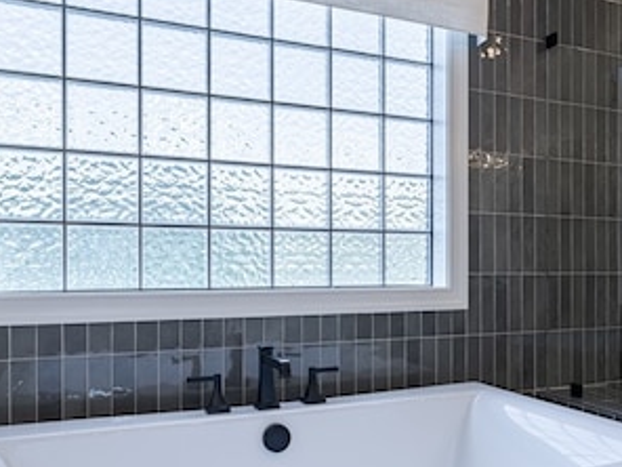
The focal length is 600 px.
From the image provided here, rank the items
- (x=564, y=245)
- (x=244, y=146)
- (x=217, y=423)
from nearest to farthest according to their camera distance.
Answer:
(x=217, y=423)
(x=244, y=146)
(x=564, y=245)

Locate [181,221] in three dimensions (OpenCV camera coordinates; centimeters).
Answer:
(-44, -3, 207)

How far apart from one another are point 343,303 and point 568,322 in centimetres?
109

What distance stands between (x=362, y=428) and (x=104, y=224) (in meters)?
1.08

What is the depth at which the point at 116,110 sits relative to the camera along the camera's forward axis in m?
2.03

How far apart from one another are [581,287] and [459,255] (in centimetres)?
66

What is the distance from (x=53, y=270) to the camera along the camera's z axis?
1911 millimetres

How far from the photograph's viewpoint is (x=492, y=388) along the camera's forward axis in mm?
2186

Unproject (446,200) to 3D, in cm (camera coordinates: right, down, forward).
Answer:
(55, -12, 241)

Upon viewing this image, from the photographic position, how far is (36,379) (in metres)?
1.82

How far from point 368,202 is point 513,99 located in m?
0.79

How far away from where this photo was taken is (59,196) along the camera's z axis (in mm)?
1939

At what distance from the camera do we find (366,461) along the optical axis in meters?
1.94

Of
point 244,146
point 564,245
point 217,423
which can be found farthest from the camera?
point 564,245

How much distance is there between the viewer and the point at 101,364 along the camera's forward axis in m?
1.88

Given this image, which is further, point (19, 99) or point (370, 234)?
point (370, 234)

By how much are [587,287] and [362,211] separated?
1109 mm

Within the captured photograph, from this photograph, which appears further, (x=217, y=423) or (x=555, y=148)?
(x=555, y=148)

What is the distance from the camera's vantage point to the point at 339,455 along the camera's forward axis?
1.91 meters

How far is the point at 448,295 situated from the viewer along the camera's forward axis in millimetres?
2371

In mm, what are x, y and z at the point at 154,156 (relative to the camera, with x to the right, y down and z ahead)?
(-521, -251, 2055)

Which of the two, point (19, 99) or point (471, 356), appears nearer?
point (19, 99)

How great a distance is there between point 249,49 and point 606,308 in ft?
6.16
